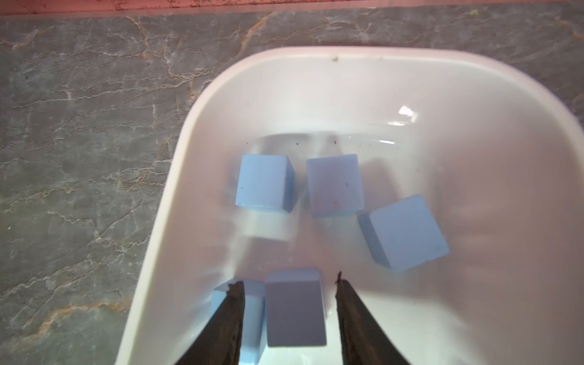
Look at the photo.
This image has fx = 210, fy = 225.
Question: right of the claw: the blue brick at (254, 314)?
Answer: No

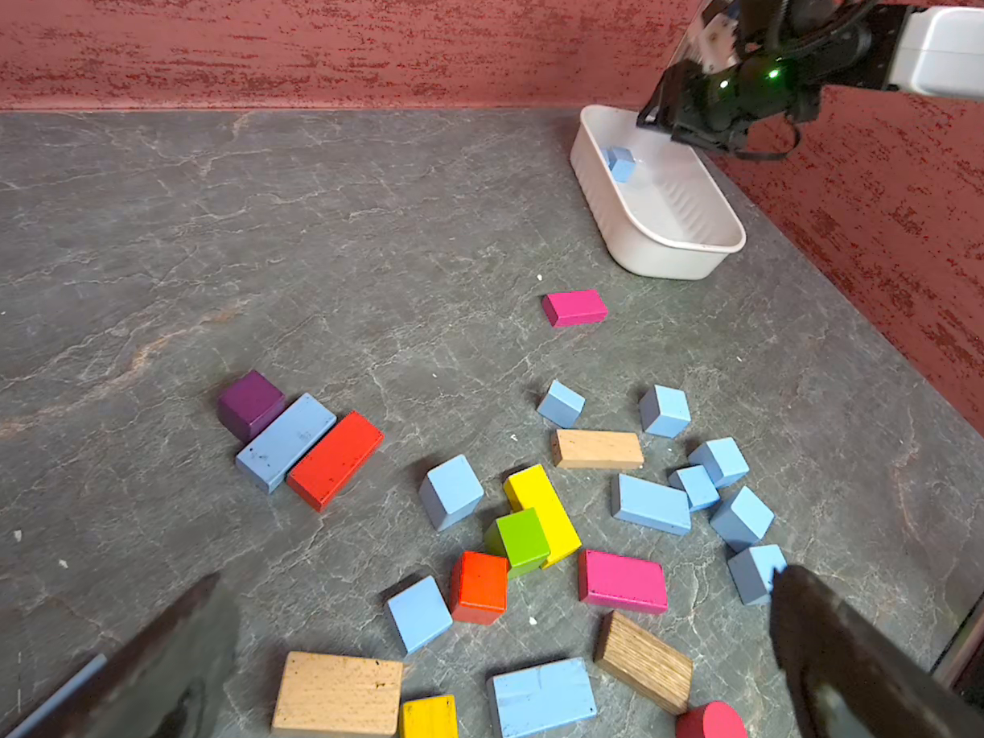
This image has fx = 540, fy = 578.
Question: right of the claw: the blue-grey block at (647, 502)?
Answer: Yes

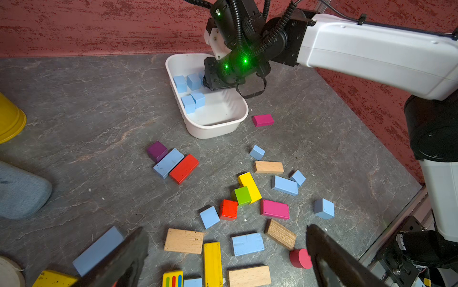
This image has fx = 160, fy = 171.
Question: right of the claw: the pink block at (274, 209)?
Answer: Yes

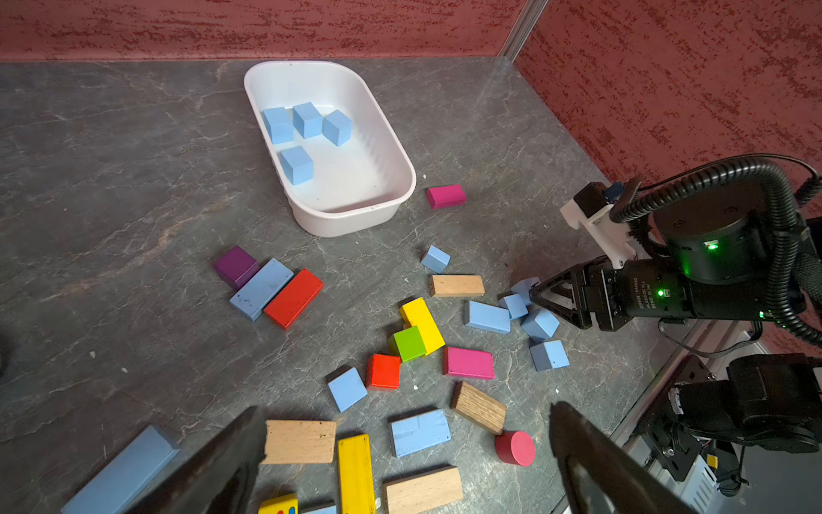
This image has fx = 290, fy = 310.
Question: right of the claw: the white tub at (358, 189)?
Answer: No

